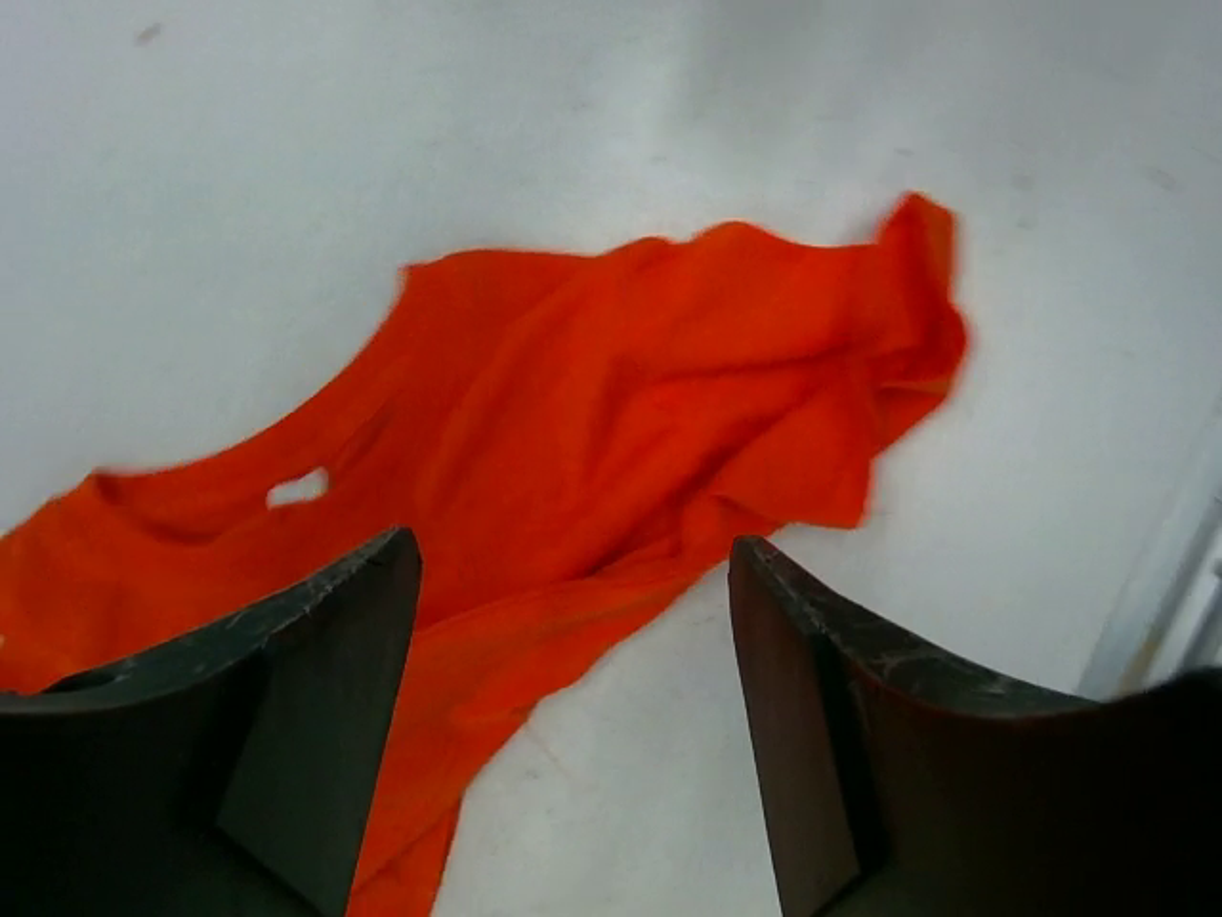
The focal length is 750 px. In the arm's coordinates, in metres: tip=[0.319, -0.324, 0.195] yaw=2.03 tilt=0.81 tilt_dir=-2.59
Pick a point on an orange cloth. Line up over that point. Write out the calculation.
Orange cloth: pixel (575, 421)
Going straight down, the gripper lands at: (627, 473)
Offset right in the image ≈ -0.022 m
Offset up in the image ≈ 0.022 m
Image right, in the arm's axes = (cos(yaw), sin(yaw)) = (cos(2.03), sin(2.03)) = (-0.443, 0.896)
Image up, in the arm's axes = (-sin(yaw), cos(yaw)) = (-0.896, -0.443)
Move = offset right × image right + offset up × image up = -0.022 × (-0.443, 0.896) + 0.022 × (-0.896, -0.443) = (-0.010, -0.029) m
Target = tip + move = (0.319, -0.324) + (-0.010, -0.029) = (0.309, -0.353) m
Distance to move = √((-0.010)² + (-0.029)²) = 0.031 m
Already lined up (within 0.02 m)? 0.031 ≥ 0.02, so no
